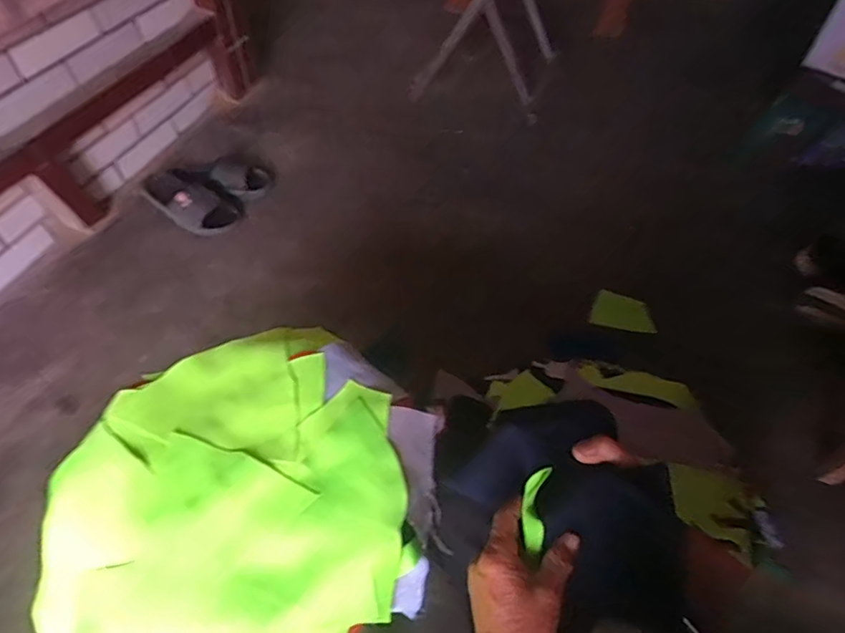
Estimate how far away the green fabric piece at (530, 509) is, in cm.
43.4
